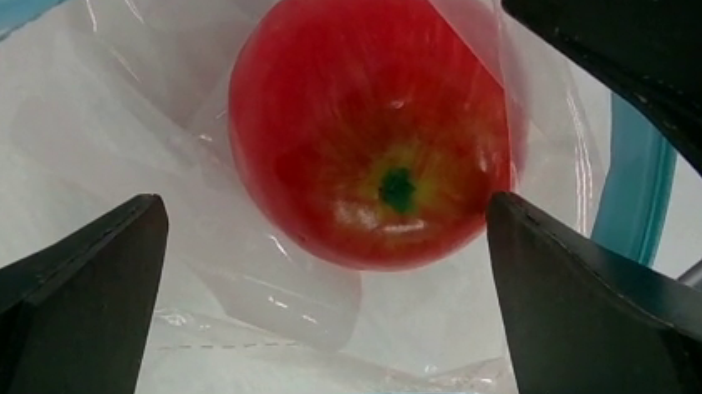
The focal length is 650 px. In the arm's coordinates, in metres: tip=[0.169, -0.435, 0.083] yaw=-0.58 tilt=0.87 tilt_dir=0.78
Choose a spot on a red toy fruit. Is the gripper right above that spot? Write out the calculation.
Red toy fruit: pixel (369, 126)
Going straight down, the gripper lands at: (324, 210)
Offset right in the image ≈ 0.008 m
Offset up in the image ≈ 0.019 m
Image right, in the arm's axes = (cos(yaw), sin(yaw)) = (cos(-0.58), sin(-0.58)) = (0.836, -0.548)
Image up, in the arm's axes = (-sin(yaw), cos(yaw)) = (0.548, 0.836)
Move = offset right × image right + offset up × image up = 0.008 × (0.836, -0.548) + 0.019 × (0.548, 0.836) = (0.017, 0.011) m
Target = tip + move = (0.169, -0.435) + (0.017, 0.011) = (0.186, -0.424) m
Distance to move = √(0.017² + 0.011²) = 0.02025 m
Lined up (within 0.02 m)? 0.02025 ≥ 0.02, so no
